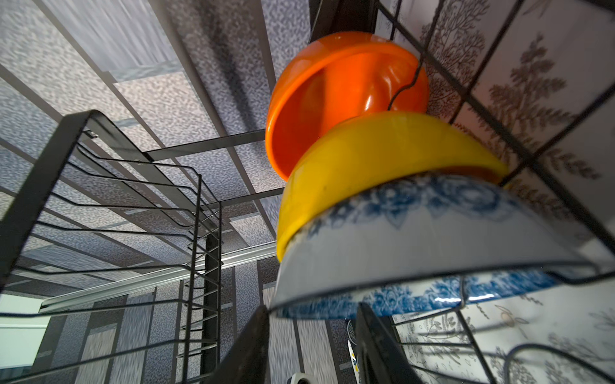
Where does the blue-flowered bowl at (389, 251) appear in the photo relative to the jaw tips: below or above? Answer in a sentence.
In the photo, the blue-flowered bowl at (389, 251) is above the jaw tips.
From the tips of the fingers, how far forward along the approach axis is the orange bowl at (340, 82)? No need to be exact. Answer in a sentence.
In the pointing direction, the distance still to close between the jaws and the orange bowl at (340, 82) is 11 cm.
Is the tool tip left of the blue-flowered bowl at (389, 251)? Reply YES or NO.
YES
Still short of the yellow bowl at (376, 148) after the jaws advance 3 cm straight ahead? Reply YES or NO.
NO
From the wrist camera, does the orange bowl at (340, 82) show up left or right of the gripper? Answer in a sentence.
Measured against the claw, the orange bowl at (340, 82) lies right.
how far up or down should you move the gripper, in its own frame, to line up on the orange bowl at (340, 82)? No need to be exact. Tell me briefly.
Move the gripper 9 cm up.
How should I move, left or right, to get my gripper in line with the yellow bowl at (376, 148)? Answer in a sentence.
To center on the yellow bowl at (376, 148), the arm must translate right.
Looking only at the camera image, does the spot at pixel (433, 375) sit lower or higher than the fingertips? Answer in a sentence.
In the camera image, the spot at pixel (433, 375) appears lower than the fingertips.
